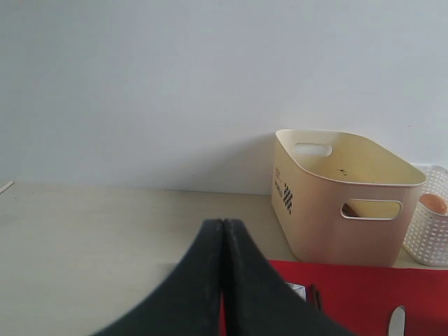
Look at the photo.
To get the basket at column 344, row 196 over to the brown egg, would it have to move closer to the camera or farther from the camera?
farther
In this gripper camera view, is the basket at column 344, row 196 narrow enough to fit between fingers that open to 3.8 in? Reply YES or NO.
NO
Where is the basket at column 344, row 196 relative to the brown egg in the image, left or right?
left
